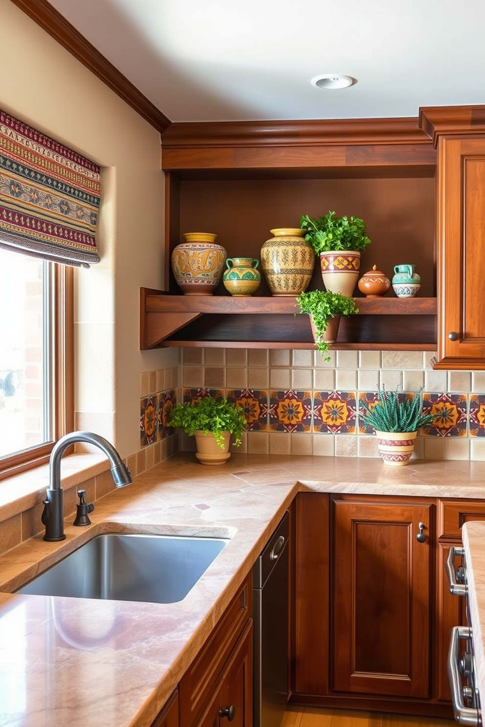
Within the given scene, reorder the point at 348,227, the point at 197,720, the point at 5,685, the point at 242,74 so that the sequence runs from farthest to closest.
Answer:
the point at 348,227
the point at 242,74
the point at 197,720
the point at 5,685

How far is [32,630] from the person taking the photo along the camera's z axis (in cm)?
139

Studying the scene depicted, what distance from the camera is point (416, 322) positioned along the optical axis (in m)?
3.12

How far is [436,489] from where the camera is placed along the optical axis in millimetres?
2633

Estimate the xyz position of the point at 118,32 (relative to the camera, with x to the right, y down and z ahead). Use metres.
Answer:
(-0.36, -0.95, 2.10)

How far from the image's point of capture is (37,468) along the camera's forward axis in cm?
224

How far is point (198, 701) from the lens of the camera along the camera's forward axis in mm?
1481

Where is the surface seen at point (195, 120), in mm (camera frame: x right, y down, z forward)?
(-190, -978, 2943)

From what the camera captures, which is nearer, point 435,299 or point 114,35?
point 114,35

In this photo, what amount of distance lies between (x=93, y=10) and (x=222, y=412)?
164 cm

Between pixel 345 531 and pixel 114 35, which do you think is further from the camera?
pixel 345 531

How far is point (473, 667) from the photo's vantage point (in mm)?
1450

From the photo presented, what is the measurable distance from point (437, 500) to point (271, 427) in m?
0.90

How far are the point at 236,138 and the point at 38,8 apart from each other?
119 centimetres

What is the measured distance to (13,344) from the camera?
219cm

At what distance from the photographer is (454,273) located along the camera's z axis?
2779 millimetres

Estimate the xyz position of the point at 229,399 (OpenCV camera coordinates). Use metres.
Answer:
(-0.06, 0.17, 3.34)

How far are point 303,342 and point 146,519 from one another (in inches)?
48.6

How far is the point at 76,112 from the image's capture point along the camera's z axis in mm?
2246

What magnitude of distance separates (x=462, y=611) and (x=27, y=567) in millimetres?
1632

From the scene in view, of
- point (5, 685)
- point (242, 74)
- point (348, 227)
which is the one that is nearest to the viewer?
point (5, 685)

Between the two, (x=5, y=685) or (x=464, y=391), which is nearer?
(x=5, y=685)

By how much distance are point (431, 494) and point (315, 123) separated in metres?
1.52
